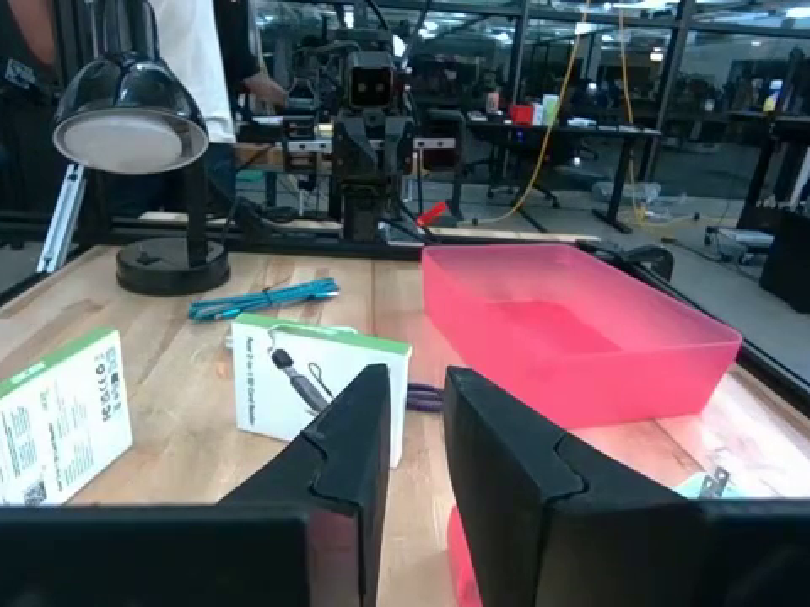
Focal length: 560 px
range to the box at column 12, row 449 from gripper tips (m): 0.253
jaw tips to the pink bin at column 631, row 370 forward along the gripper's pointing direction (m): 0.256
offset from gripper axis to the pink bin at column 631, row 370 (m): right: 0.171, down: 0.126
